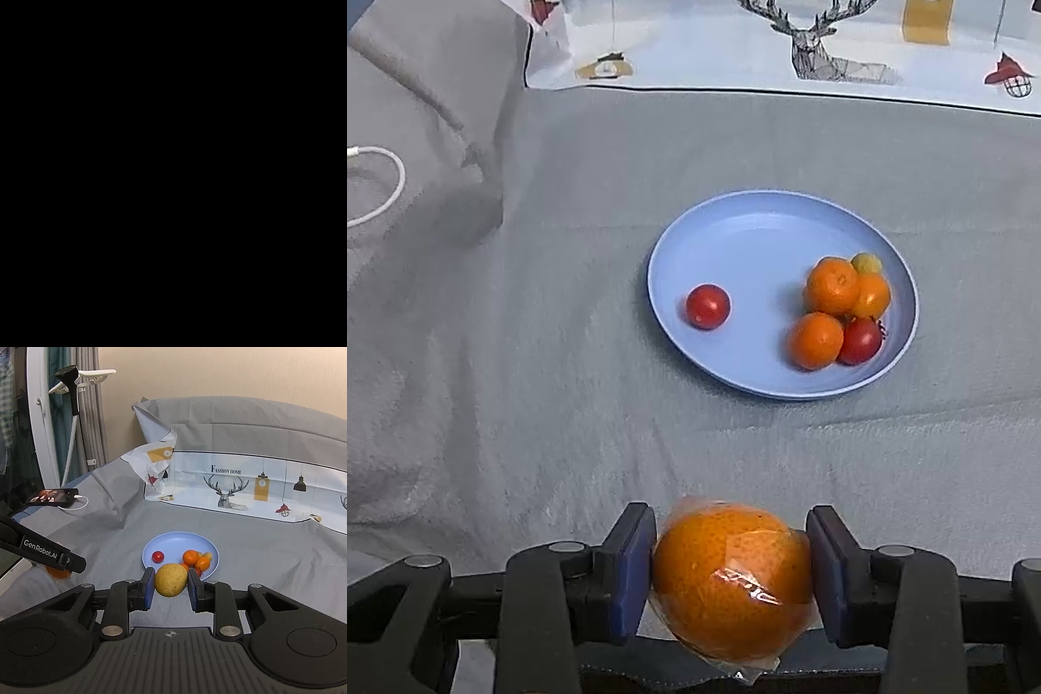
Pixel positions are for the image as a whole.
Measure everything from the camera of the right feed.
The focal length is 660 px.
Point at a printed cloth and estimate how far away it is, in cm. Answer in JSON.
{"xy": [931, 9], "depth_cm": 68.6}
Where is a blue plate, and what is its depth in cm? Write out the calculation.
Position in the image: (736, 239)
Edge pixels: (647, 296), (918, 296)
Apparent span = 918 - 647 = 271 px
Real span ≈ 19.5 cm
Distance from the camera = focal length · real span / apparent span = 660 · 19.5 / 271 = 47.5 cm
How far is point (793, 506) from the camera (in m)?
0.390
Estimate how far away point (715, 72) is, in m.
0.657
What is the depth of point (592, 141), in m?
0.576
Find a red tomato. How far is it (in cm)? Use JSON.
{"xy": [707, 307], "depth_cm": 44.4}
